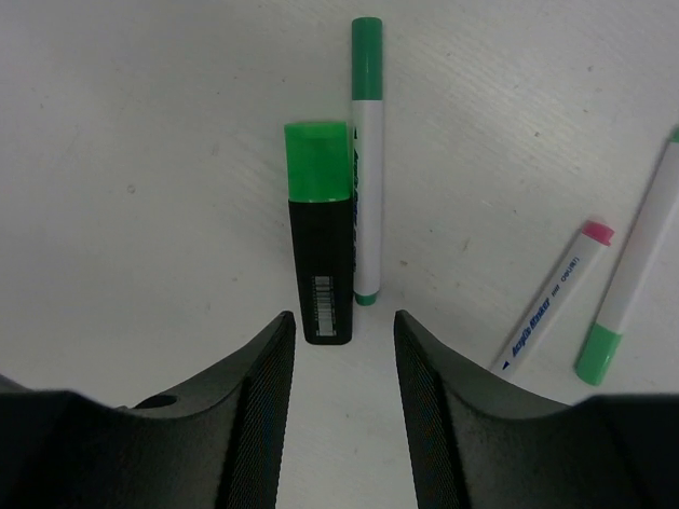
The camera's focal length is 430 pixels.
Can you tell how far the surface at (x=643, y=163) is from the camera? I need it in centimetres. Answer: It's roughly 18cm from the lens.
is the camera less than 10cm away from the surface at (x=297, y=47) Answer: No
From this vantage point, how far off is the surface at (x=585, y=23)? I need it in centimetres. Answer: Approximately 16cm.
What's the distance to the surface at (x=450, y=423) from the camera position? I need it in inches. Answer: Depth: 3in.
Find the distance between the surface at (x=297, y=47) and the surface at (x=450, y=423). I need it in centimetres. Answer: Around 16cm.
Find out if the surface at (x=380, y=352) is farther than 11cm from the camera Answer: Yes
